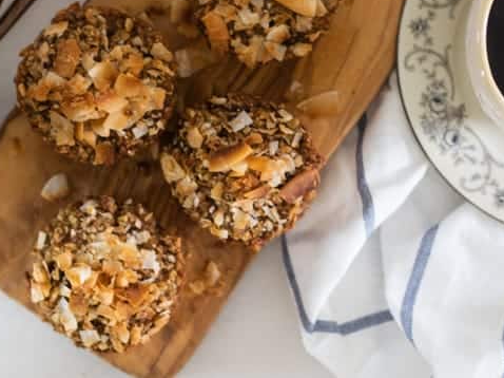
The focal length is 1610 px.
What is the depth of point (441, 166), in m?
0.63
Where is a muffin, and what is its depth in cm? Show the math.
Location: (97, 83)
Opposite edges: (32, 43), (162, 126)
Size in pixels = √((162 - 32)² + (126 - 43)²) = 154 px
Physical size ≈ 5.8 cm
Distance = focal length · physical size / size in pixels = 1610 · 5.8 / 154 = 60.6 cm
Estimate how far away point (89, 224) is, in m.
0.61
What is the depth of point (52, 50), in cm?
60.6
